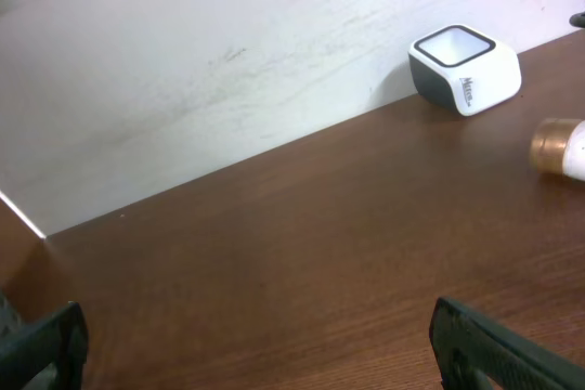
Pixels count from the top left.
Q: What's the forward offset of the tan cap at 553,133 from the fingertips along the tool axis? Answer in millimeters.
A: 225 millimeters.
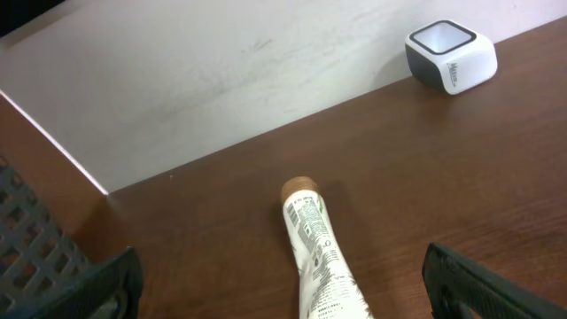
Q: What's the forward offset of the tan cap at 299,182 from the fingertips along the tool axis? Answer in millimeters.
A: 216 millimeters.
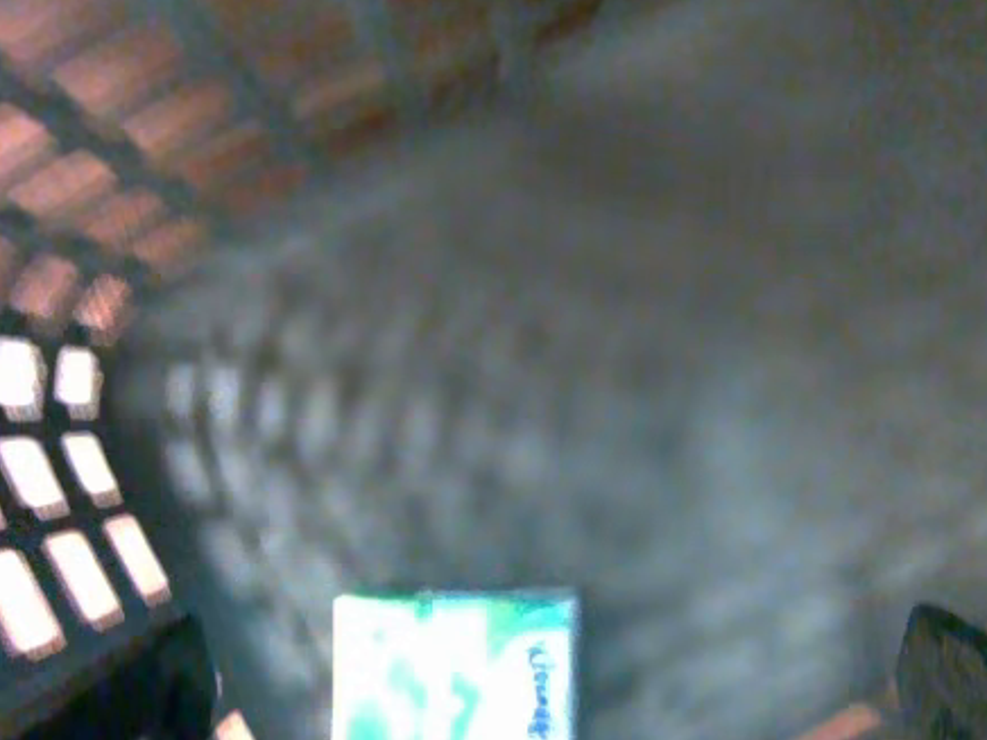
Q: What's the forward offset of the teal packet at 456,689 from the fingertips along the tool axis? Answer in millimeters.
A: 85 millimeters.
